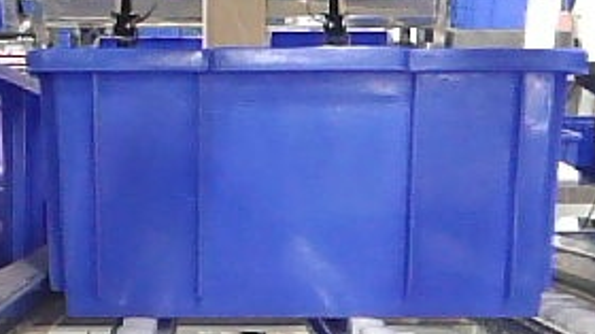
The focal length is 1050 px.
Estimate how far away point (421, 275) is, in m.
0.690
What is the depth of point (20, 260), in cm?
85.9
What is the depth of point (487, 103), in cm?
65.7
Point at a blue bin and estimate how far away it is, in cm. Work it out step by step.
Position in the image: (307, 179)
Edge pixels: (47, 181), (553, 181)
Size in the image = 553 - 47 = 506 px
True size ≈ 32.8 cm
Depth = focal length × true size / size in the image = 1050 × 32.8 / 506 = 68.1 cm
